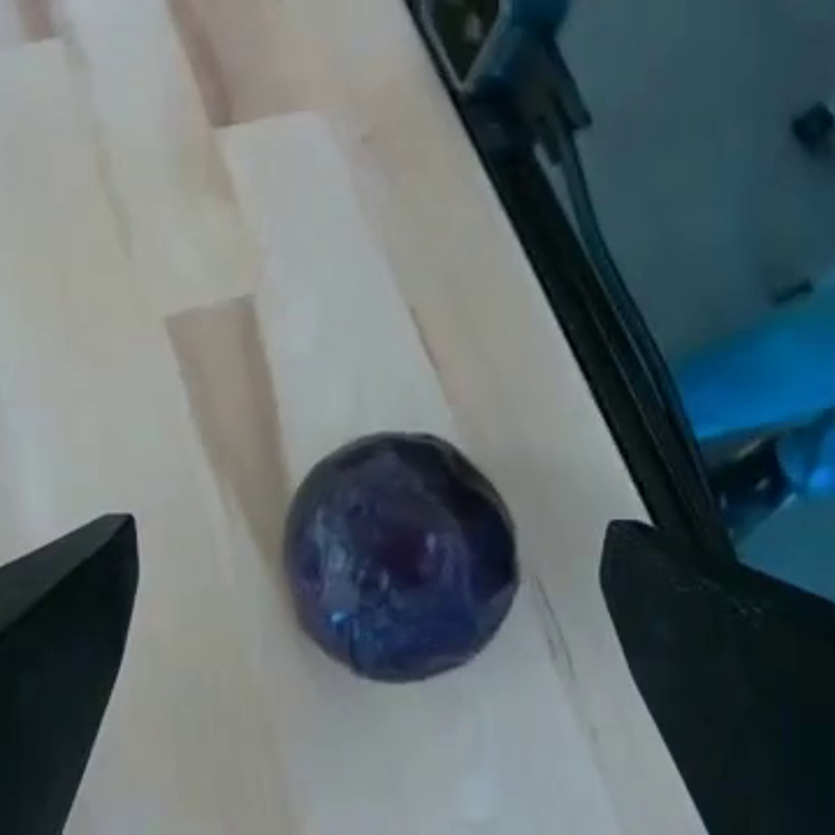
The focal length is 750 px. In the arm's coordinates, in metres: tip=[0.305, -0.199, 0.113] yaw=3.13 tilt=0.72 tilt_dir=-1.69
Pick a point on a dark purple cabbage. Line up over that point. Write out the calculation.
Dark purple cabbage: at (397, 546)
Spot straight below the gripper: (328, 620)
Gap right in the picture ≈ 0.015 m
Gap up in the picture ≈ 0.016 m
Picture right, in the arm's axes = (cos(yaw), sin(yaw)) = (cos(3.13), sin(3.13)) = (-1.000, 0.012)
Picture up, in the arm's axes = (-sin(yaw), cos(yaw)) = (-0.012, -1.000)
Move = gap right × picture right + gap up × picture up = 0.015 × (-1.000, 0.012) + 0.016 × (-0.012, -1.000) = (-0.015, -0.016) m
Goal = tip + move = (0.305, -0.199) + (-0.015, -0.016) = (0.290, -0.215) m
Distance to move = √((-0.015)² + (-0.016)²) = 0.022 m
Lined up before moving (within 0.02 m)? 0.022 ≥ 0.02, so no
